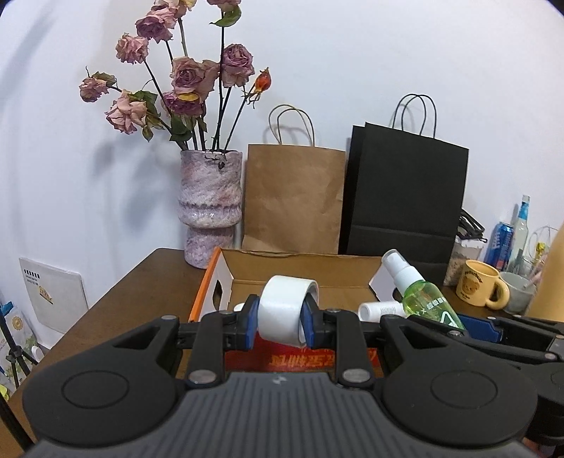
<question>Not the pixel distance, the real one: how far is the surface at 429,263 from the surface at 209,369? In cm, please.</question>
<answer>approx. 56.3 cm</answer>
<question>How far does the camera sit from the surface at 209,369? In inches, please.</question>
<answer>approx. 2.4 in</answer>
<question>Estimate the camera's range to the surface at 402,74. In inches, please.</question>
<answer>approx. 19.3 in</answer>
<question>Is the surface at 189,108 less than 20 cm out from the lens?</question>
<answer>no</answer>
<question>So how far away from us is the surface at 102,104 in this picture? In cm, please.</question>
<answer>approx. 52.5 cm</answer>
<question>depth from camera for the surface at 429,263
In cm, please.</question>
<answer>approx. 50.6 cm</answer>
